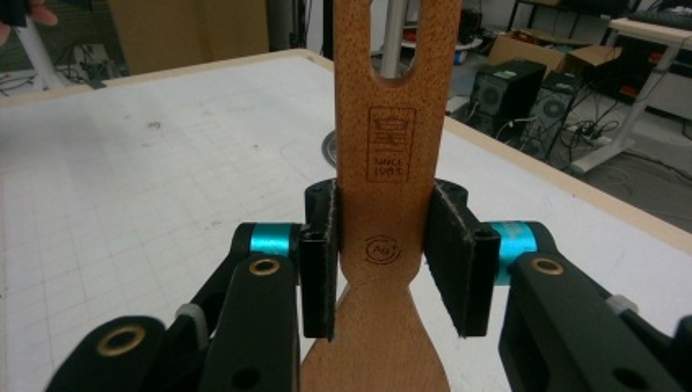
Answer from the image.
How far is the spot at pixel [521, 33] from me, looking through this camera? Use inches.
99 inches
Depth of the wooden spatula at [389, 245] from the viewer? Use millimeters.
95 millimeters
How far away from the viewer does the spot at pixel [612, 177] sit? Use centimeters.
157 centimeters
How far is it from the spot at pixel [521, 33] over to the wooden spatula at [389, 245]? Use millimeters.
2963 millimeters
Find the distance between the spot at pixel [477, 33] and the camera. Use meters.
3.05 meters
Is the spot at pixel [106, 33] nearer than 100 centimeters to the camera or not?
nope
